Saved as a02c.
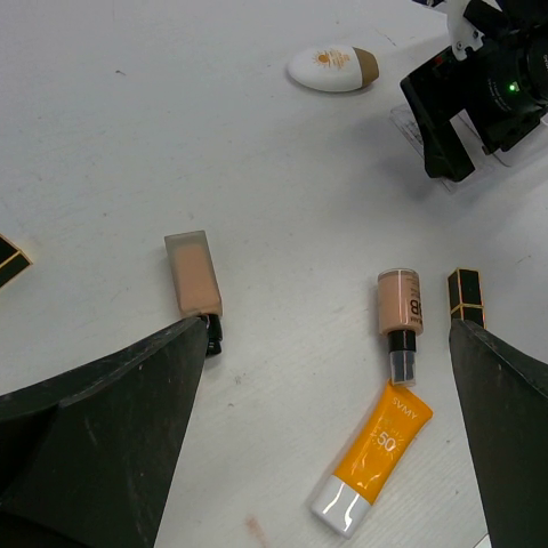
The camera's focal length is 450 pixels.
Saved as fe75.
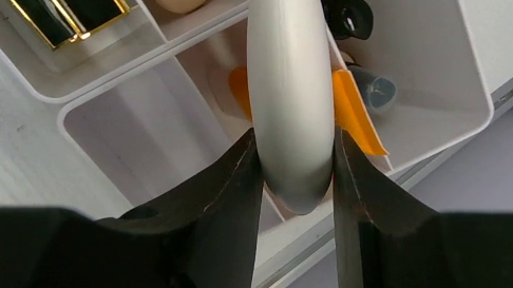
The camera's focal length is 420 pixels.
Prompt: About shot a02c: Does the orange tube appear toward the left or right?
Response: right

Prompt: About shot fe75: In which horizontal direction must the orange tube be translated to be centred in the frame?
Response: left

